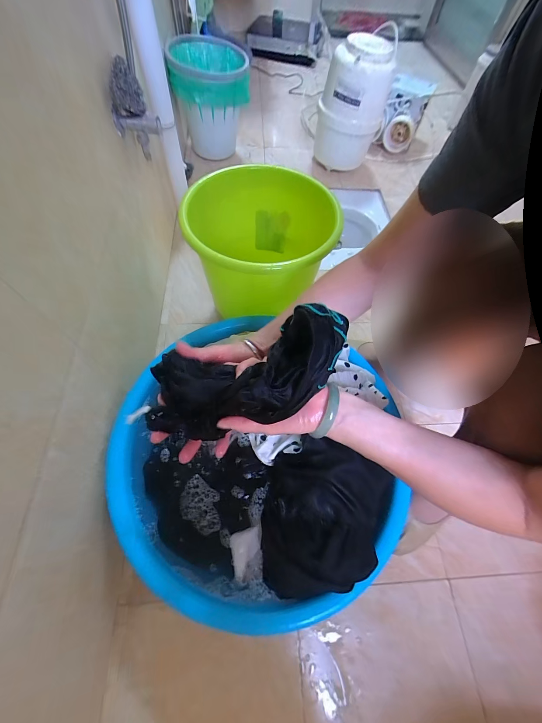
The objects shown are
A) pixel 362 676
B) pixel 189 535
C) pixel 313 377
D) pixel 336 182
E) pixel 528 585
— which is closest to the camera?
pixel 313 377

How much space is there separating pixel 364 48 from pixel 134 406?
1.199 m

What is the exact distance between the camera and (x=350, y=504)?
0.397m

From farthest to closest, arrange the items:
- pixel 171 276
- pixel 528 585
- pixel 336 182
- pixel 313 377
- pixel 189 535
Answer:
pixel 336 182 → pixel 171 276 → pixel 528 585 → pixel 189 535 → pixel 313 377

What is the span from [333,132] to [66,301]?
1.078 m

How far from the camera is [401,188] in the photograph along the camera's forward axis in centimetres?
109.0

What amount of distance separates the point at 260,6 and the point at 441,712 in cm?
242.4

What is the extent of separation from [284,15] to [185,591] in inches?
98.61

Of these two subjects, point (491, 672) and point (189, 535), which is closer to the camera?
point (189, 535)

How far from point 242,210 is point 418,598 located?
34.62 inches

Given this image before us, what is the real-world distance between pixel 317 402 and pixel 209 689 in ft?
1.740

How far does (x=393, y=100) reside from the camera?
1121 mm

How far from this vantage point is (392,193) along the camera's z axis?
42.80 inches

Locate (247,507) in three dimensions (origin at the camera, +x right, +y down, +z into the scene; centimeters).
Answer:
(-3.7, 23.2, 44.5)

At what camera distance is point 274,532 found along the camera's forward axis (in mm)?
401

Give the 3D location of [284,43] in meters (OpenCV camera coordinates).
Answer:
(0.075, -1.733, 1.526)

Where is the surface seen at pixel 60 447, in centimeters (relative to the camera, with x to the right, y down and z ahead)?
(-27.2, 11.2, 36.2)

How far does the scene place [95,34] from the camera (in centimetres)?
54.6

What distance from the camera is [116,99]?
0.505m

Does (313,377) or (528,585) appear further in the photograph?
(528,585)

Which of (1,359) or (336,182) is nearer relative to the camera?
(1,359)

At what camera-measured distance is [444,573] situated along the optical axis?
1.778 feet

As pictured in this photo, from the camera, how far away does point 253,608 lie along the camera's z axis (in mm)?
383
